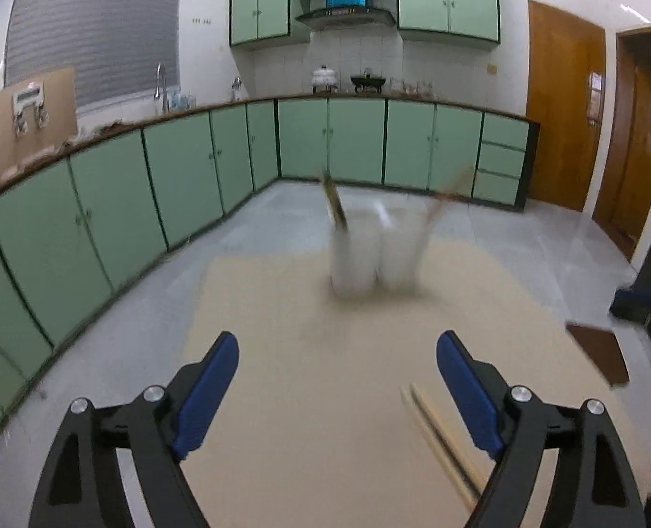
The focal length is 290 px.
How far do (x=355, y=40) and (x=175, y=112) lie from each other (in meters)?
1.839

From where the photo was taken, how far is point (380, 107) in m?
1.962

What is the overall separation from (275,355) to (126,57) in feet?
7.049

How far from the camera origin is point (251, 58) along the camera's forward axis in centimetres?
243.7

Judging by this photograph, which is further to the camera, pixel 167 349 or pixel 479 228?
pixel 479 228

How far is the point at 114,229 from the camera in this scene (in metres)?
1.126

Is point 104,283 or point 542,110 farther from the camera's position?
point 542,110

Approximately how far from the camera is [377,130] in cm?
207.6

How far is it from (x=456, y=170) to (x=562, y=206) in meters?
1.423

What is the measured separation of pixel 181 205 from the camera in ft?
4.996

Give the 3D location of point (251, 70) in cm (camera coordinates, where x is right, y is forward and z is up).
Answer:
(-80.4, 249.8, 202.4)

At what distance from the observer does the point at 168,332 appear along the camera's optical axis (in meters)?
1.062

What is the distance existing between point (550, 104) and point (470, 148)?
1137mm

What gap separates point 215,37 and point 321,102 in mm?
1236

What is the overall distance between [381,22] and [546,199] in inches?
90.91

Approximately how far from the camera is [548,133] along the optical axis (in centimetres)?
192.9

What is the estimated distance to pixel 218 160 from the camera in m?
1.719

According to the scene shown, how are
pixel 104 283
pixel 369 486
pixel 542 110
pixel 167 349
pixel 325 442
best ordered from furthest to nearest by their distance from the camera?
pixel 542 110, pixel 104 283, pixel 167 349, pixel 325 442, pixel 369 486

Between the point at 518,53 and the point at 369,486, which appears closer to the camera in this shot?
the point at 369,486

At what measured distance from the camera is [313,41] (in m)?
2.231

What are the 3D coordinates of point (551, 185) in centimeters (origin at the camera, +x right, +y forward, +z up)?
(222.4, 217.4, 77.5)

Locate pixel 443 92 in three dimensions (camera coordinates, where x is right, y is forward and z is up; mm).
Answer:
(1046, 2138, 1546)

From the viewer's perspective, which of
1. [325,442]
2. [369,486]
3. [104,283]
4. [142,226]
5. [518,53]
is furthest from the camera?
[518,53]
